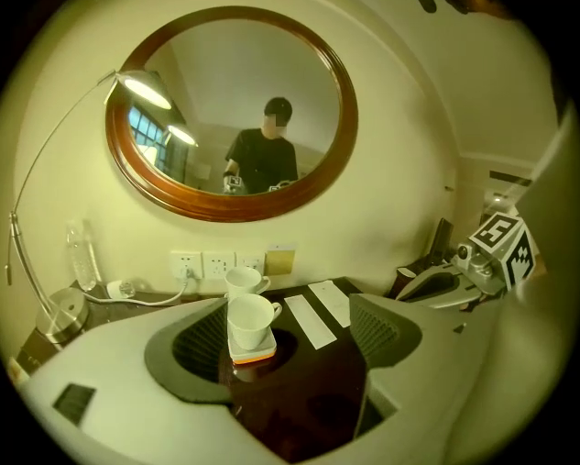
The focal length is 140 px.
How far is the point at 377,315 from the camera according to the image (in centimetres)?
6.5

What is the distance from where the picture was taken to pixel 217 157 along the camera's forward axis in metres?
0.294

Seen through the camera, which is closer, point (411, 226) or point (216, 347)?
point (216, 347)

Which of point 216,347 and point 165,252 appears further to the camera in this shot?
point 165,252

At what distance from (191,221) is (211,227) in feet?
0.187

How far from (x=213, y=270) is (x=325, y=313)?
37.1cm

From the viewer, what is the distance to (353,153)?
1.501 ft

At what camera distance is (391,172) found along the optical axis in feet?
1.911

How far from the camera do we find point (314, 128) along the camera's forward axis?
0.367m

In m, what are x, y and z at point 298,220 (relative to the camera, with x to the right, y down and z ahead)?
(0.027, -0.039, 0.448)

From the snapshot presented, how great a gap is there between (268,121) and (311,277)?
561mm

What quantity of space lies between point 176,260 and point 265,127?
0.441 m

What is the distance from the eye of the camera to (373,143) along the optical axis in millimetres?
483

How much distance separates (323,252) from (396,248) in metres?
0.667

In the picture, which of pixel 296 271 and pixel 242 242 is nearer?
pixel 242 242

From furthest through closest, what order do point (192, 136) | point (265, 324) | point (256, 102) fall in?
point (256, 102), point (192, 136), point (265, 324)

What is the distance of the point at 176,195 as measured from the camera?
26.7 cm

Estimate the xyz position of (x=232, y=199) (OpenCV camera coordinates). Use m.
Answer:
(-0.146, -0.083, 0.330)

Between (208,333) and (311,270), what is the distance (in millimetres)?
490

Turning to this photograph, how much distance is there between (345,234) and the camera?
1.826 feet

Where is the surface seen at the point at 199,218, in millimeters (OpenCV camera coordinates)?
(-225, -33, 307)

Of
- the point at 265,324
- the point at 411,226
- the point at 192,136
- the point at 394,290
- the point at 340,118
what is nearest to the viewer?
the point at 265,324

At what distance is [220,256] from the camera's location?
14.68 inches
